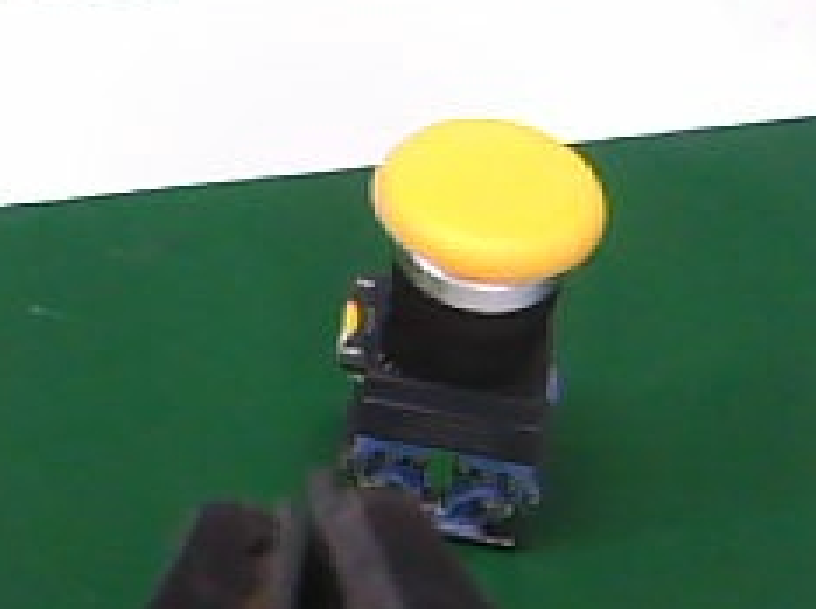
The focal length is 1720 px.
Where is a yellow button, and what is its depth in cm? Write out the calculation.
Location: (492, 197)
Edge pixels: (372, 204), (607, 204)
Span in the image = 607 - 372 = 235 px
Physical span ≈ 3.9 cm
Distance from the camera = focal length × physical span / span in the image = 1720 × 3.9 / 235 = 28.5 cm
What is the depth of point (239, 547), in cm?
10.1
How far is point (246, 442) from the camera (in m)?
0.338
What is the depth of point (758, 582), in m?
0.322
